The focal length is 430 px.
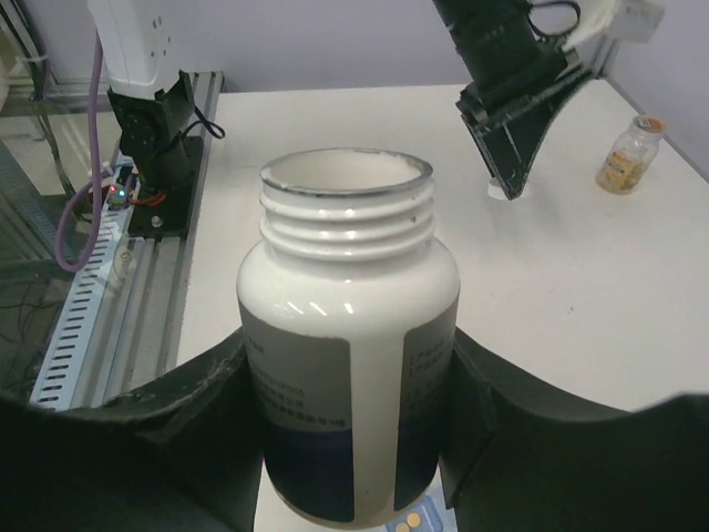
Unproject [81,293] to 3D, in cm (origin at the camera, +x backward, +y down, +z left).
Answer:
(-46.4, 2.6, 29.8)

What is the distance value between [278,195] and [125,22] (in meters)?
0.440

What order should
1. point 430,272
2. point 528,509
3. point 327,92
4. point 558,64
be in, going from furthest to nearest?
1. point 327,92
2. point 558,64
3. point 430,272
4. point 528,509

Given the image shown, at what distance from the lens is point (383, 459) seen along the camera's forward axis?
0.096m

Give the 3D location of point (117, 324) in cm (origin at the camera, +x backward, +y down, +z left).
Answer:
(-43.8, 5.6, 24.4)

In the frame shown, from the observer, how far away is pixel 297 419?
3.60 inches

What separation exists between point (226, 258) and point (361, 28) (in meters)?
0.516

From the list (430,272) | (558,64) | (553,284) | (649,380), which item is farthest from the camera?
(553,284)

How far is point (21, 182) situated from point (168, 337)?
0.487 meters

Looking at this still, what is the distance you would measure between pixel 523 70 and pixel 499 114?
0.037m

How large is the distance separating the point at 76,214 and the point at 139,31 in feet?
0.839

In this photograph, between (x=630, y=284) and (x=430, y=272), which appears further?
(x=630, y=284)

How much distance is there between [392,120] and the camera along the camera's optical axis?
69.0 cm

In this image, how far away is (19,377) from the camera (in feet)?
1.402

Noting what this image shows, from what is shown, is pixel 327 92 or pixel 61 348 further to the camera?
pixel 327 92

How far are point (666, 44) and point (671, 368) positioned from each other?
22.77 inches

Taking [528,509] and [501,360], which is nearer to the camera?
[528,509]

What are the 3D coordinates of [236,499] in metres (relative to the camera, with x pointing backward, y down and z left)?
(-0.094, 0.051, 0.026)

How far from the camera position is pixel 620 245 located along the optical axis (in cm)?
52.2

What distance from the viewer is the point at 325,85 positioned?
2.717 ft

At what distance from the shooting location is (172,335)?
431mm

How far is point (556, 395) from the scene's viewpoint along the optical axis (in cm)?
7.6

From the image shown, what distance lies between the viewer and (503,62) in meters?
0.342
